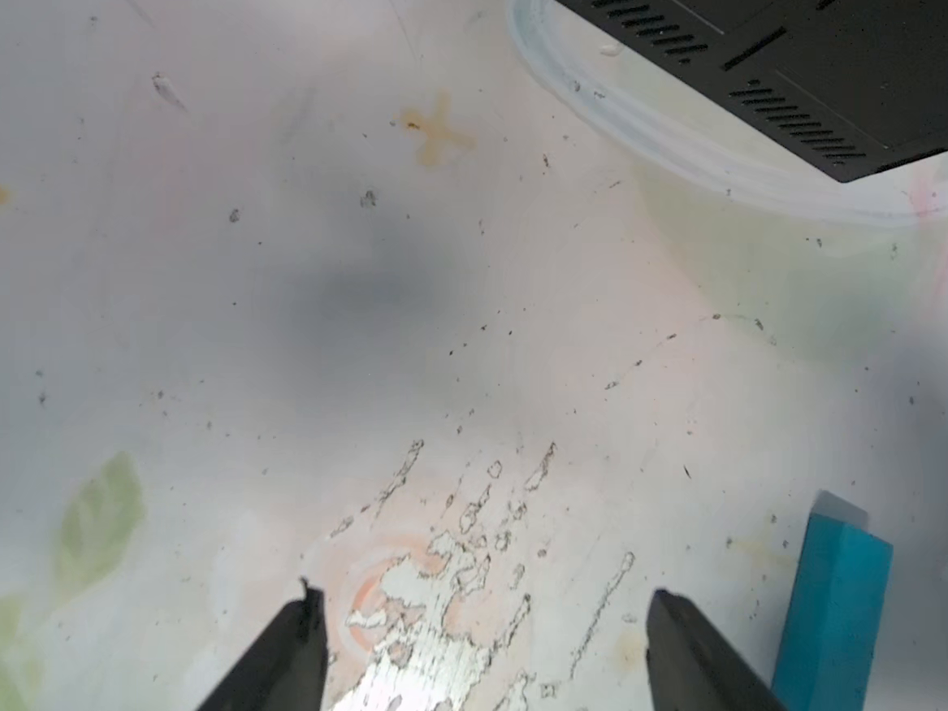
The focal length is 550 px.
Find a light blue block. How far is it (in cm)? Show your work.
Pixel: (841, 575)
Opposite edges: (784, 624), (874, 642)
Span in pixels = √((874 - 784)² + (642 - 624)²) = 92 px
True span ≈ 3.2 cm
Depth = focal length × true span / span in pixels = 550 × 3.2 / 92 = 19.1 cm
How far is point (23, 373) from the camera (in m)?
0.131
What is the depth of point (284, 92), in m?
0.157
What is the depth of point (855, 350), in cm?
22.9
